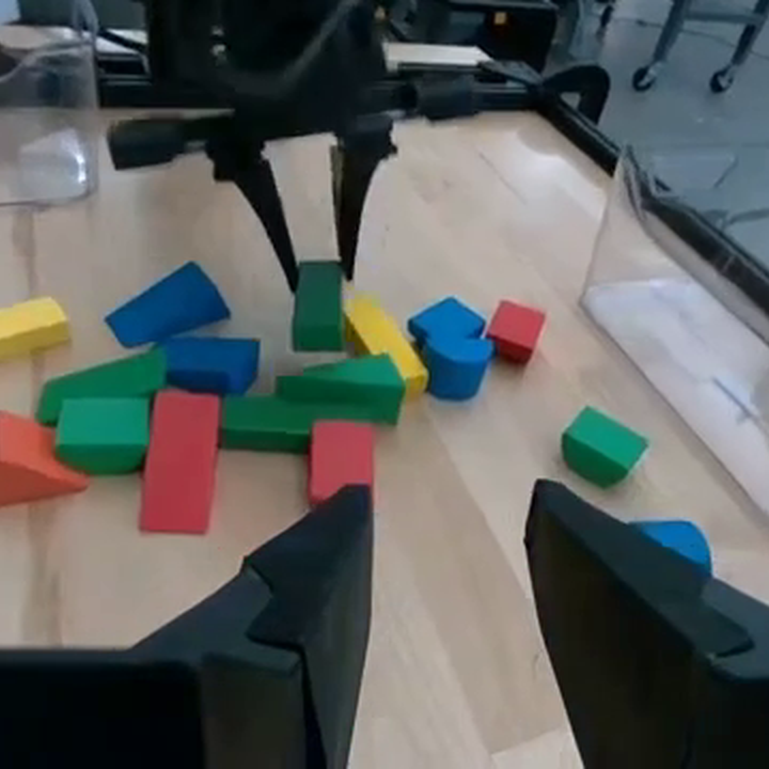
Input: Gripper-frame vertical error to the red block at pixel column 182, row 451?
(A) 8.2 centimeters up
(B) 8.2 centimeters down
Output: (B) 8.2 centimeters down
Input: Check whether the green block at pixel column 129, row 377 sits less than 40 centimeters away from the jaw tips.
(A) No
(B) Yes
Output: (B) Yes
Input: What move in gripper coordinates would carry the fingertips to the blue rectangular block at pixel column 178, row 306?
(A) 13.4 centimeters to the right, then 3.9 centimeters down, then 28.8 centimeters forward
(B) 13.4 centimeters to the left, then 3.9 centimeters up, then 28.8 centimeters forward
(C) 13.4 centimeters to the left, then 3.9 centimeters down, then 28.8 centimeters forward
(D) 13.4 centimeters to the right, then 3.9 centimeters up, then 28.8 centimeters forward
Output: (C) 13.4 centimeters to the left, then 3.9 centimeters down, then 28.8 centimeters forward
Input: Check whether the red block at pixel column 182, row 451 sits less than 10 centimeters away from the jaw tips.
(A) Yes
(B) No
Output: (B) No
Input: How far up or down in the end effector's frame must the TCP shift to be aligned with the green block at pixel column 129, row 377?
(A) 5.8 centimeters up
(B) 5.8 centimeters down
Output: (B) 5.8 centimeters down
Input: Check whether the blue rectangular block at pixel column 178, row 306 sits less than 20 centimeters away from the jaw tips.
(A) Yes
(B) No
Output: (B) No
